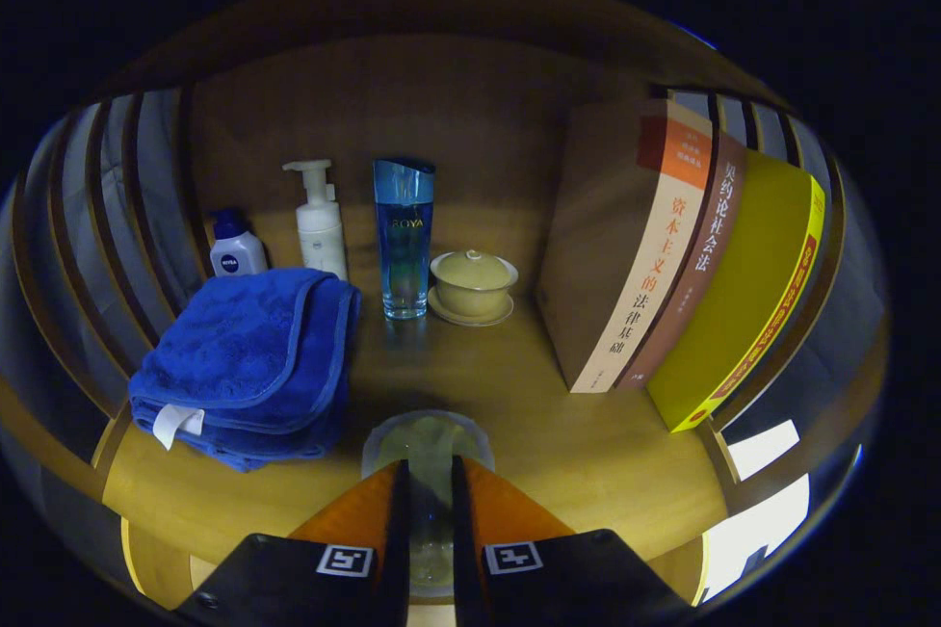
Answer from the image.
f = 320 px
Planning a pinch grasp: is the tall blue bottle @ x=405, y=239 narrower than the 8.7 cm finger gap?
yes

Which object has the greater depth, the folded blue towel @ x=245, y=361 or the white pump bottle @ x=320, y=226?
white pump bottle

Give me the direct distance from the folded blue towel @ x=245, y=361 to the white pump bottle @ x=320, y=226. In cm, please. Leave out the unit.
17.8

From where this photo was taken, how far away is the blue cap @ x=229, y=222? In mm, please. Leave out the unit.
279

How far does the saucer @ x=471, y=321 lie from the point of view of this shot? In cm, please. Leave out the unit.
32.0

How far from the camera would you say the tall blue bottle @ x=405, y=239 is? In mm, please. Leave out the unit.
277

